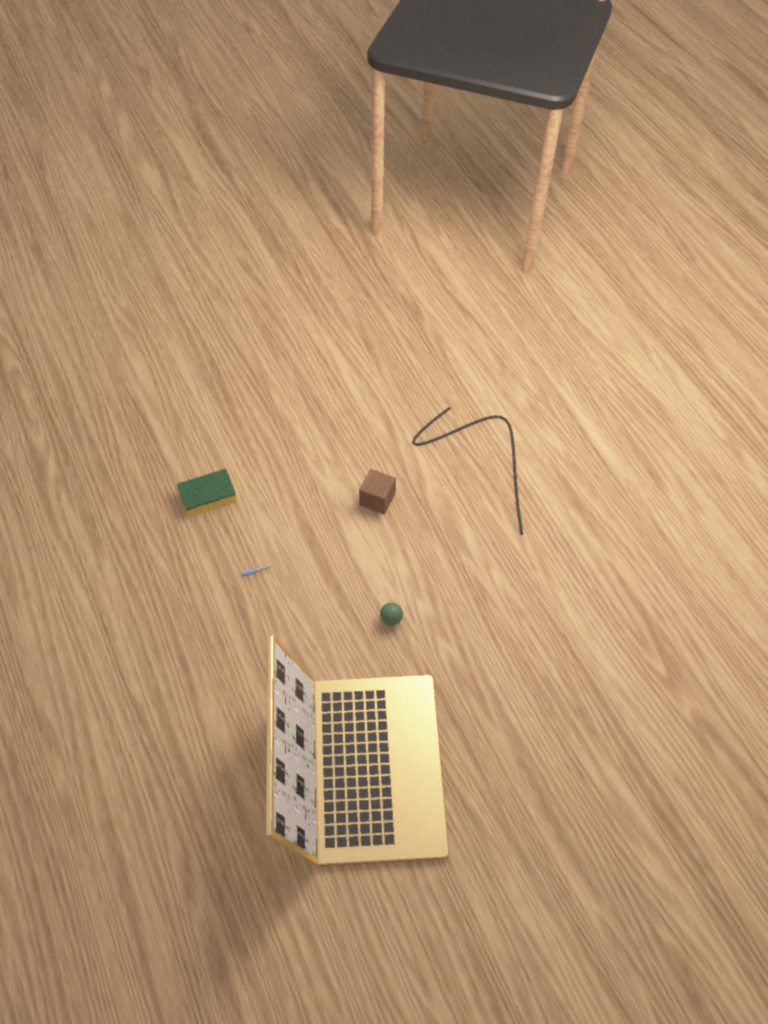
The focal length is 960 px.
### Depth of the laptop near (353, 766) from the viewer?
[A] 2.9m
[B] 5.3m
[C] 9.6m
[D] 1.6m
[D] 1.6m

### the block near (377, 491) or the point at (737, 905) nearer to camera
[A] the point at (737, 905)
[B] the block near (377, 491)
[A] the point at (737, 905)

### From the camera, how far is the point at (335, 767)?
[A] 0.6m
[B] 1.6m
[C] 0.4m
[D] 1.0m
[B] 1.6m

